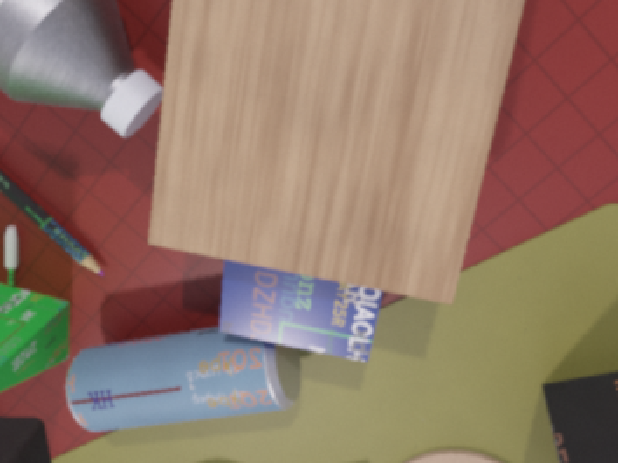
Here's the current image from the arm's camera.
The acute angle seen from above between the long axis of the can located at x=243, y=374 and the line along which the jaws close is 16°.
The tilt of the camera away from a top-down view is 25°.
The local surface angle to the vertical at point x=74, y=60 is 50°.
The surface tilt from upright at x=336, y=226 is 77°.
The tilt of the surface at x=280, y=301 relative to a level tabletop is 0°.
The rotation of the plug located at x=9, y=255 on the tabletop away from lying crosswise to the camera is 76°.
